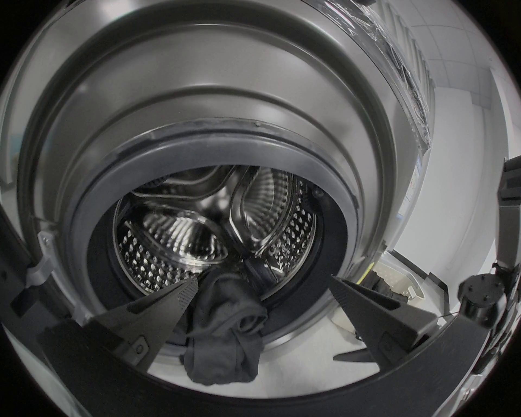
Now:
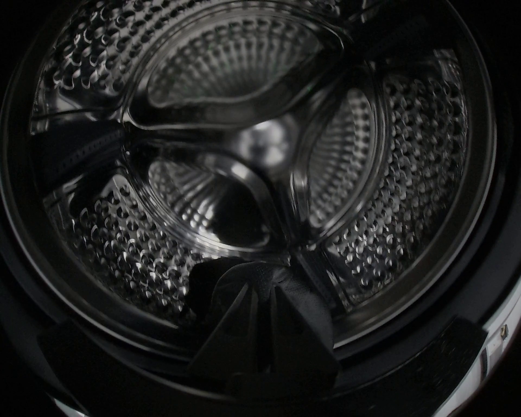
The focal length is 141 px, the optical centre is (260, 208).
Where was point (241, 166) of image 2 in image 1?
[202, 217]
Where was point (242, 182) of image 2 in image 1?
[205, 225]
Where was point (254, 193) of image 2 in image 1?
[213, 230]
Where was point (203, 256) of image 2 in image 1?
[185, 270]
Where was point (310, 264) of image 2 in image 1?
[252, 267]
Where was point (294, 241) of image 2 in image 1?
[244, 252]
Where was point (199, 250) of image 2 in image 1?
[182, 267]
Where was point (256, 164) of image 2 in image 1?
[210, 215]
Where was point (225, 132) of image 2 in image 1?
[190, 200]
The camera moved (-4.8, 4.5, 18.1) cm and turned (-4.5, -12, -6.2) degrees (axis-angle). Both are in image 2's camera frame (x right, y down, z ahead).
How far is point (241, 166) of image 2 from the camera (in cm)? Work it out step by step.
In image 1: (202, 217)
Lens distortion: small
Without the rotation = (202, 217) rotated by (4.5, 12, 6.2) degrees = (234, 201)
Shift in y = 201 - 166 = 35 px
Pixels from centre = 201 - 208 = -7 px
Depth = (focal length × move down - pixels from centre × move ahead) / shift = (141 × 4.5 - (-7) × 18.1) / 35 = (634.5 - (-126.7)) / 35 = 761.2 / 35 = 21.7 cm
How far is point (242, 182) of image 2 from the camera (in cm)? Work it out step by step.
In image 1: (205, 225)
Lens distortion: small
Without the rotation = (205, 225) rotated by (4.5, 12, 6.2) degrees = (236, 209)
Shift in y = 209 - 182 = 27 px
Pixels from centre = 209 - 208 = 1 px
Depth = (focal length × move down - pixels from centre × move ahead) / shift = (141 × 4.5 - 1 × 18.1) / 27 = (634.5 - 18.1) / 27 = 616.4 / 27 = 22.8 cm
